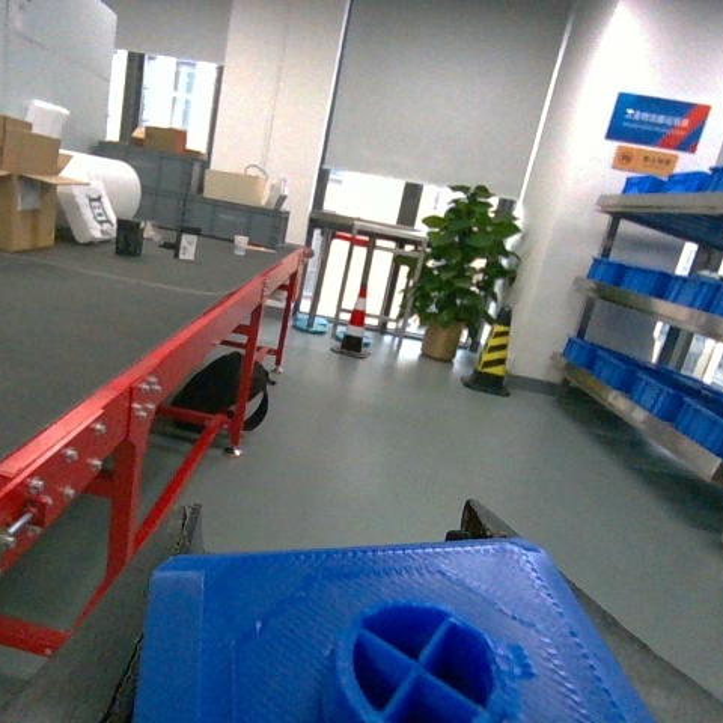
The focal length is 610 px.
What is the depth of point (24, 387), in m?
0.897
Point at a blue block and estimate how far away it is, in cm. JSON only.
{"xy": [452, 631], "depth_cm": 6.1}
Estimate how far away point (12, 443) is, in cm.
72.7
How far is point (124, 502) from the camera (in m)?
1.145
